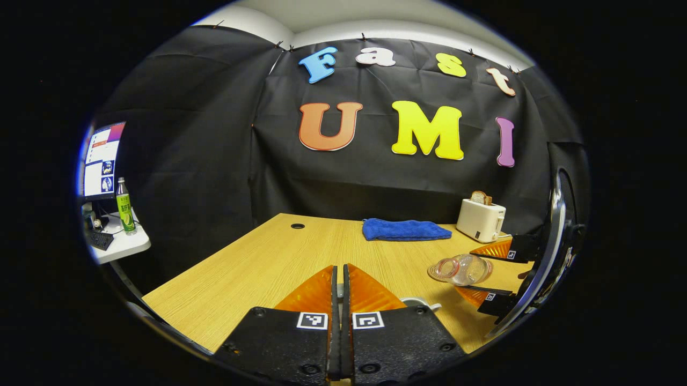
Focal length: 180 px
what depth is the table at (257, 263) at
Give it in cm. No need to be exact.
It's about 32 centimeters away.
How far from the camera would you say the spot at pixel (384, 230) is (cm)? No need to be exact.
56 centimeters from the camera.
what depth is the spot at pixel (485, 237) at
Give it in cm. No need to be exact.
Estimated at 45 centimeters.
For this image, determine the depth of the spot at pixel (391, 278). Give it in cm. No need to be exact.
32 centimeters, roughly.
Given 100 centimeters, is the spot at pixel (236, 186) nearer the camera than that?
Yes
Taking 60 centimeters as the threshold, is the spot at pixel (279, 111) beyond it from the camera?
Yes
